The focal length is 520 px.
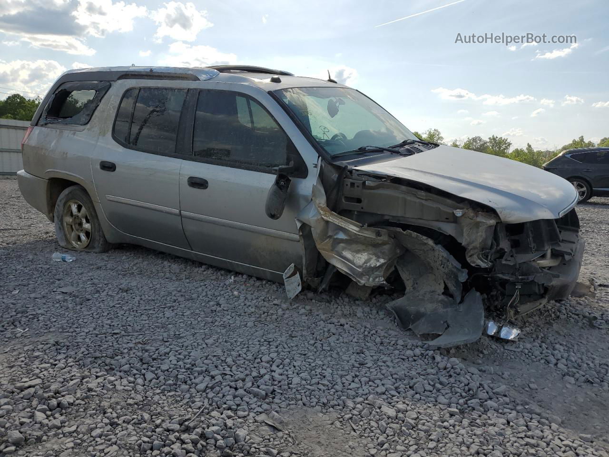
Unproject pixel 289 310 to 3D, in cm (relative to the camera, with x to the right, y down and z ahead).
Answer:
(-12, 66, 424)

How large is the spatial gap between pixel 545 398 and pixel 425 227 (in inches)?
54.6

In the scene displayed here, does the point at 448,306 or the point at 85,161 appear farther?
the point at 85,161

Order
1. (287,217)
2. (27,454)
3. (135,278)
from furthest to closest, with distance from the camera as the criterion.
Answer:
(135,278)
(287,217)
(27,454)

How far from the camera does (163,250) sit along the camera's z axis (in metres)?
5.25

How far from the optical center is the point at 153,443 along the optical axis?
2488 mm

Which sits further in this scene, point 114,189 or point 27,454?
point 114,189

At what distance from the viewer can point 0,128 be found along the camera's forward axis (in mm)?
16594

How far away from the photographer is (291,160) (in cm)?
411

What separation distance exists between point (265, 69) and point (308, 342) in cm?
312

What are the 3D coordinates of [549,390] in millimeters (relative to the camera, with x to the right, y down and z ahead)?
(1487, 982, 3164)

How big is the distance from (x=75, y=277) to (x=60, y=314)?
0.99 metres

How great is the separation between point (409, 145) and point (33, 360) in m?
3.44

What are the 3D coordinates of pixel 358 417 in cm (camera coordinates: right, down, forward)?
(29, 102, 282)

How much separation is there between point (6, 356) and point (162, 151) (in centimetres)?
228

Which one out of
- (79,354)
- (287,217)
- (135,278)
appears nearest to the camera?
(79,354)

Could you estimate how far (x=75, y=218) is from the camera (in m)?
5.92

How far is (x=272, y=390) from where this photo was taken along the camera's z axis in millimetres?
3049

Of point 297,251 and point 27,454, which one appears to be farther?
point 297,251

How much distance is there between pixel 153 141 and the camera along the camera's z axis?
16.4 feet

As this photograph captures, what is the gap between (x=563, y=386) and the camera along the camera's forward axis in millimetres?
3219

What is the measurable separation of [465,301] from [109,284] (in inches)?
123

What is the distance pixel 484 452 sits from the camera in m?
2.52
